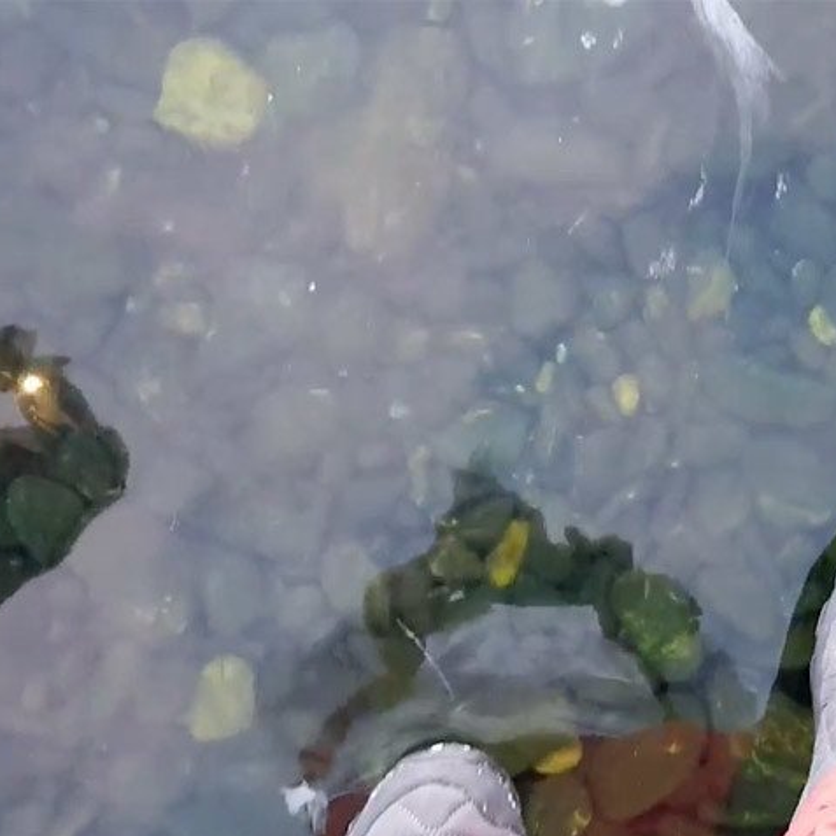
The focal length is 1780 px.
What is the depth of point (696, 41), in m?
0.968
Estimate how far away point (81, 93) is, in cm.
95.8
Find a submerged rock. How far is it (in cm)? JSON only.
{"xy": [766, 393], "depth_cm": 96.2}
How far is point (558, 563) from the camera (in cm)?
95.9
